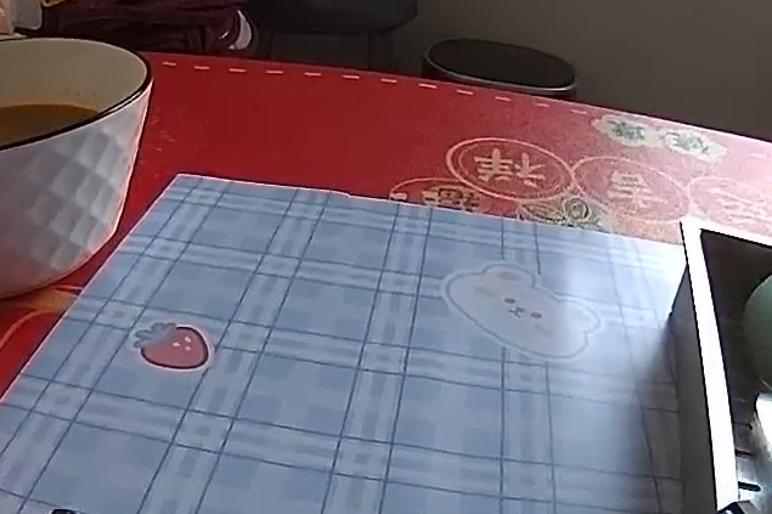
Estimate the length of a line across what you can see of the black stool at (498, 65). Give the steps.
Real span: about 23.0 cm
Edge pixels: (424, 53), (575, 78)
Span in the image = sqrt((575 - 424)^2 + (78 - 53)^2) = 153 px
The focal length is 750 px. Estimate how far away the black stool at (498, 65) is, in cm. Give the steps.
Distance from the camera = focal length * real span / span in the image = 750 * 23.0 / 153 = 112.7 cm
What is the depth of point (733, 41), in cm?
113.6
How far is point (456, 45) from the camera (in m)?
1.150
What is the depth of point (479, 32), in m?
1.184
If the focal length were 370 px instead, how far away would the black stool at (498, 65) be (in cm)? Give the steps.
Distance from the camera = focal length * real span / span in the image = 370 * 23.0 / 153 = 55.6 cm
